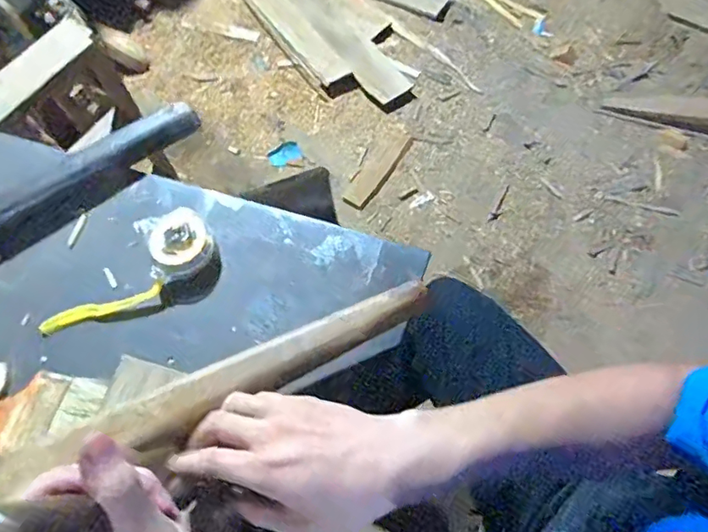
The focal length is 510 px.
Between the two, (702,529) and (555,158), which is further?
(555,158)

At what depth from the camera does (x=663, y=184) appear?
1.37 m

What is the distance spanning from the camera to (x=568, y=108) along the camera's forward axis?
1530 mm

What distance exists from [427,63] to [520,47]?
0.31 metres

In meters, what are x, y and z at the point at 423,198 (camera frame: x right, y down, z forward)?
(0.194, -0.189, 1.423)

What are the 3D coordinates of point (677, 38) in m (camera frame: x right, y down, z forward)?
(1.004, -0.706, 1.571)

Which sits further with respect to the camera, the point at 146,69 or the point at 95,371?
the point at 146,69

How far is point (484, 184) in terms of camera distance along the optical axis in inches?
55.93

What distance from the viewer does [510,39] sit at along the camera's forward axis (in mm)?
1676

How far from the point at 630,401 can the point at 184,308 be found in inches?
15.35

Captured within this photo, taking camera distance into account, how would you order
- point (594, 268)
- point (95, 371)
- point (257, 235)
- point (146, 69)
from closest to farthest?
point (95, 371) < point (257, 235) < point (594, 268) < point (146, 69)

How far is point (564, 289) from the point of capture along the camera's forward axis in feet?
4.08

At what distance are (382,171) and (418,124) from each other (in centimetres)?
20.7

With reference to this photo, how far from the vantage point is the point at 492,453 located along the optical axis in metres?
0.35

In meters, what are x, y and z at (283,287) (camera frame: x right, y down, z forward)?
(-0.068, 0.021, 0.490)

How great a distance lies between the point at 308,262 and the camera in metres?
0.50

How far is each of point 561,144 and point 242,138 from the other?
965 mm

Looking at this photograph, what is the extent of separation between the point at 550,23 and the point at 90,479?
1844 mm

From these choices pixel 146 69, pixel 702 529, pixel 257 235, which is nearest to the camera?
pixel 702 529

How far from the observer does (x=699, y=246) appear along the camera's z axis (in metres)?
1.25

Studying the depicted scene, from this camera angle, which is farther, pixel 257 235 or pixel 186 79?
pixel 186 79

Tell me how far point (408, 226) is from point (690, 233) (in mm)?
709

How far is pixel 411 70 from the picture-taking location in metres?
1.63
